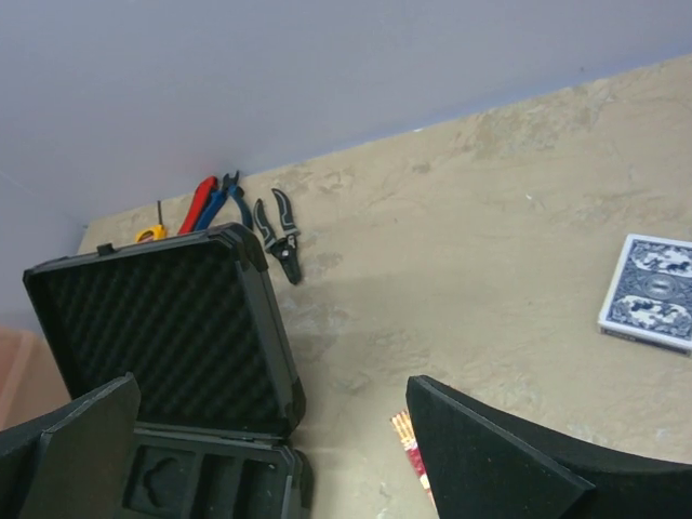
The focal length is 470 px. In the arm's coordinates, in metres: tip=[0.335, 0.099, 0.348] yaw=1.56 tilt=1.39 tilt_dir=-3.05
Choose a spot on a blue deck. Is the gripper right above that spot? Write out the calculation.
Blue deck: at (663, 294)
Where the gripper would land: (489, 514)
Error right in the picture ≈ 0.178 m
Error up in the picture ≈ 0.140 m
Picture right, in the arm's axes = (cos(yaw), sin(yaw)) = (cos(1.56), sin(1.56)) = (0.011, 1.000)
Picture up, in the arm's axes = (-sin(yaw), cos(yaw)) = (-1.000, 0.011)
Move = error right × picture right + error up × picture up = 0.178 × (0.011, 1.000) + 0.140 × (-1.000, 0.011) = (-0.138, 0.180) m
Target = tip + move = (0.335, 0.099) + (-0.138, 0.180) = (0.197, 0.279) m
Length of the move = √((-0.138)² + 0.180²) = 0.227 m
Lined up (within 0.02 m)? 0.227 ≥ 0.02, so no
